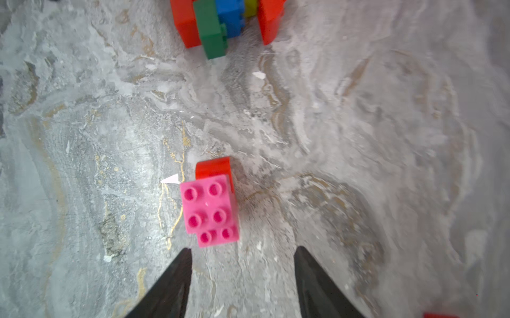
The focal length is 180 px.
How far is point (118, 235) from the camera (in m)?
0.176
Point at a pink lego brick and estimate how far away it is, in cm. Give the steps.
Location: (209, 202)
Opposite edges: (204, 178), (216, 244)
Size in pixels = √((216 − 204)² + (244 − 178)²) = 67 px
True size ≈ 4.4 cm
Distance from the camera = focal length × true size / size in pixels = 180 × 4.4 / 67 = 11.8 cm
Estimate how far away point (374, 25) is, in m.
0.183
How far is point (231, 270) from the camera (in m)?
0.172
